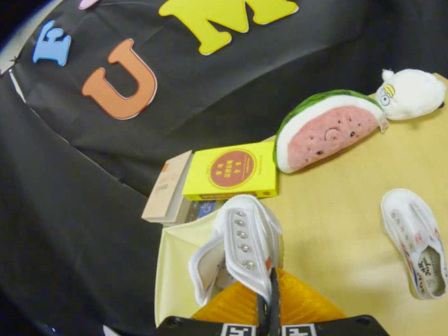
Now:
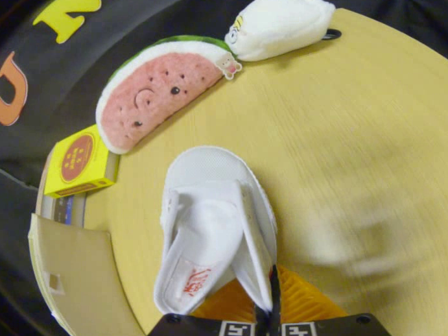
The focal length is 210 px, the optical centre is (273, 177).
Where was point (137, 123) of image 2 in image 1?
[319, 152]
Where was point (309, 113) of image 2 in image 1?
[437, 162]
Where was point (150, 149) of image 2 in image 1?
[321, 173]
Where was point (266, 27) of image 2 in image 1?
[411, 99]
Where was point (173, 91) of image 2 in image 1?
[351, 134]
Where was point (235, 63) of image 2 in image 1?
[386, 121]
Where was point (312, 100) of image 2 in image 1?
[437, 154]
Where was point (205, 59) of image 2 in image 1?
[373, 115]
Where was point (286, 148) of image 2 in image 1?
[429, 181]
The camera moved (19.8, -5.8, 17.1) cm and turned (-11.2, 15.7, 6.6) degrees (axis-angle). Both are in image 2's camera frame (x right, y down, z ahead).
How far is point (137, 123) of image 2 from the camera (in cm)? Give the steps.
Same point in image 1: (319, 152)
Lens distortion: too large to triangulate
Depth ≈ 29.2 cm
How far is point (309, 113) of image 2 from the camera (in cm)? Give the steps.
Same point in image 1: (437, 162)
Lens distortion: too large to triangulate
Depth ≈ 24.7 cm
